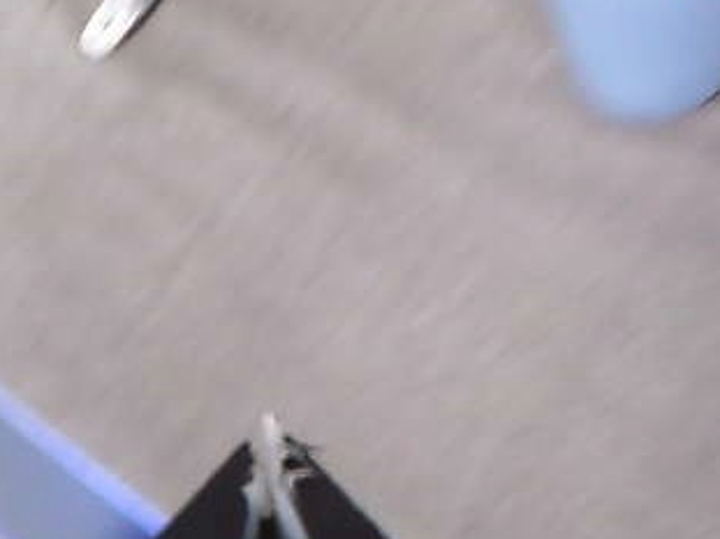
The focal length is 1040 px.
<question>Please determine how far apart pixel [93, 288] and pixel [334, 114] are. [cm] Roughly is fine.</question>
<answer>Roughly 12 centimeters</answer>
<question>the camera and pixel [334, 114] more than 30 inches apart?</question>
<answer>No</answer>
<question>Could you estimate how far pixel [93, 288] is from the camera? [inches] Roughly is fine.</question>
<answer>Roughly 16 inches</answer>
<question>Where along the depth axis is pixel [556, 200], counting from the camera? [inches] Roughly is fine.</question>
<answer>Roughly 15 inches</answer>
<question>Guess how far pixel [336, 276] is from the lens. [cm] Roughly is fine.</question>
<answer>Roughly 39 centimeters</answer>
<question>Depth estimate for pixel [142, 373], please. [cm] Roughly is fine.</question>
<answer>Roughly 40 centimeters</answer>
